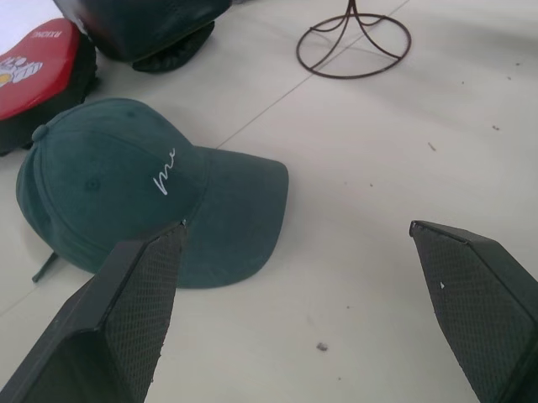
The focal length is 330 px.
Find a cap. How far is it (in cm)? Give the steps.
Pixel: (109, 174)
Opposite edges: (30, 150), (270, 254)
Apparent size = sqrt((270 - 30)**2 + (254 - 150)**2) = 262 px
Physical size ~ 21.5 cm
Depth = focal length * physical size / apparent size = 330 * 21.5 / 262 = 27.1 cm
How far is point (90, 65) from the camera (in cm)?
52.5
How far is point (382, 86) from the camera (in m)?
0.405
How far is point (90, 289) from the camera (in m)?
0.065
